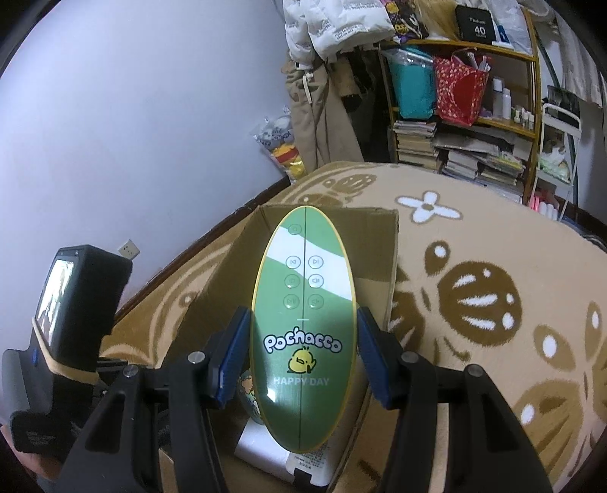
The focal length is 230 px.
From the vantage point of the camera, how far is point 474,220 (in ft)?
0.952

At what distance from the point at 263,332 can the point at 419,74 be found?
3.243 ft

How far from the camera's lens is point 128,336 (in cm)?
32.5

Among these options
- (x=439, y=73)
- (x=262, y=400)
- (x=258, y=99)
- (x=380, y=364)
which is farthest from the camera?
(x=258, y=99)

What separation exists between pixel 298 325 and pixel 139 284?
4.052 feet

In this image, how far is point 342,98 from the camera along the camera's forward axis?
90.7 cm

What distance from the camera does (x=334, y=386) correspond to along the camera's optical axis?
0.322 ft

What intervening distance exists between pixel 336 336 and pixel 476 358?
0.602 ft

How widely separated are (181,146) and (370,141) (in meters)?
0.940

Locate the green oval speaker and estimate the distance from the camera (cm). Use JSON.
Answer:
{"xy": [304, 326], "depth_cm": 11.4}

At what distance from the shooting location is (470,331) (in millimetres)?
192

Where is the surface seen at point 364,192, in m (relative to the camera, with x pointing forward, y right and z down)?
(0.419, 0.117, -0.113)

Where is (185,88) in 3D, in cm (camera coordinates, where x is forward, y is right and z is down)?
(78.3, -53.8, -75.6)

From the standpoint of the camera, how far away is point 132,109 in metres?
0.673

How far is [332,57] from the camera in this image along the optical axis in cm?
68.3

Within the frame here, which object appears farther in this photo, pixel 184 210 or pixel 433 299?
pixel 184 210

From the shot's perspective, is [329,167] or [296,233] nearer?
[296,233]

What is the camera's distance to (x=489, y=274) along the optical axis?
22.4 centimetres
